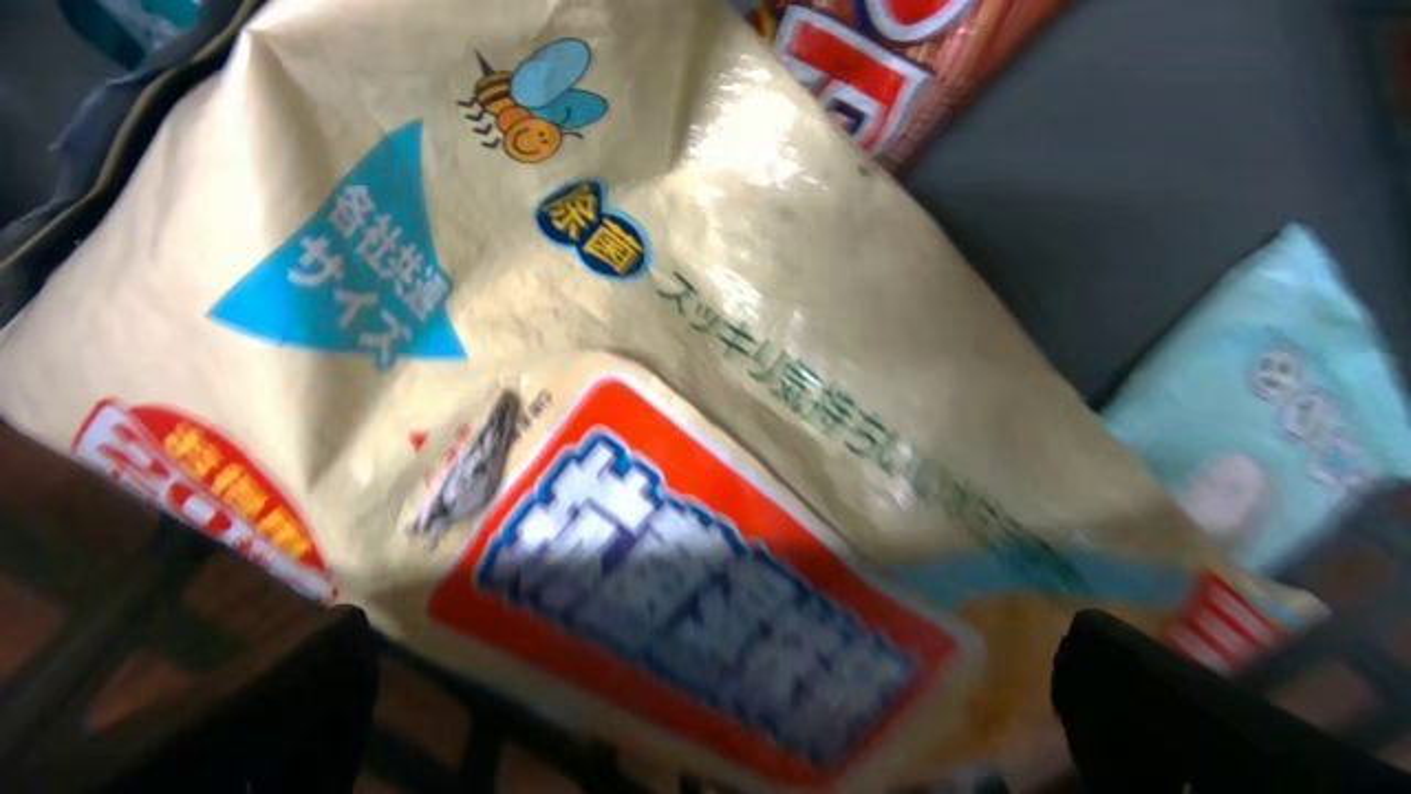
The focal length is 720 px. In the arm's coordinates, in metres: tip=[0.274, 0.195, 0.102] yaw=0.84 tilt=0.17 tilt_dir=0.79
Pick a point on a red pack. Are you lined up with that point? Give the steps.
Red pack: pixel (885, 45)
Where the gripper would land: (687, 567)
Offset right in the picture: about 0.046 m
Offset up in the picture: about 0.073 m
Picture right, in the arm's axes = (cos(yaw), sin(yaw)) = (cos(0.84), sin(0.84)) = (0.667, 0.745)
Picture up, in the arm's axes = (-sin(yaw), cos(yaw)) = (-0.745, 0.667)
Move = offset right * picture right + offset up * picture up = 0.046 * (0.667, 0.745) + 0.073 * (-0.745, 0.667) = (-0.024, 0.083) m
Goal = tip + move = (0.274, 0.195) + (-0.024, 0.083) = (0.250, 0.278) m
Length of the move = sqrt((-0.024)^2 + 0.083^2) = 0.086 m
Lined up (within 0.02 m)? 0.086 >= 0.02, so no
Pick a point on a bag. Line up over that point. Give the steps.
Bag: pixel (660, 398)
Where the gripper would land: (687, 567)
Offset right in the picture: about -0.002 m
Offset up in the picture: about 0.026 m
Picture right, in the arm's axes = (cos(yaw), sin(yaw)) = (cos(0.84), sin(0.84)) = (0.667, 0.745)
Picture up, in the arm's axes = (-sin(yaw), cos(yaw)) = (-0.745, 0.667)
Move = offset right * picture right + offset up * picture up = -0.002 * (0.667, 0.745) + 0.026 * (-0.745, 0.667) = (-0.021, 0.016) m
Goal = tip + move = (0.274, 0.195) + (-0.021, 0.016) = (0.253, 0.211) m
Length of the move = sqrt((-0.021)^2 + 0.016^2) = 0.026 m
Lined up to begin with (within 0.02 m)? 0.026 >= 0.02, so no
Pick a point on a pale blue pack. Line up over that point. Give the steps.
Pale blue pack: pixel (1266, 420)
Where the gripper would land: (687, 567)
Offset right in the picture: about 0.159 m
Offset up in the picture: about -0.013 m, ignoring height (the point only appears above the landing spot because of the viewpoint)
Picture right, in the arm's axes = (cos(yaw), sin(yaw)) = (cos(0.84), sin(0.84)) = (0.667, 0.745)
Picture up, in the arm's axes = (-sin(yaw), cos(yaw)) = (-0.745, 0.667)
Move = offset right * picture right + offset up * picture up = 0.159 * (0.667, 0.745) + (-0.013) * (-0.745, 0.667) = (0.116, 0.110) m
Goal = tip + move = (0.274, 0.195) + (0.116, 0.110) = (0.390, 0.305) m
Length of the move = sqrt(0.116^2 + 0.110^2) = 0.160 m
Lined up to begin with (within 0.02 m)? 0.160 >= 0.02, so no
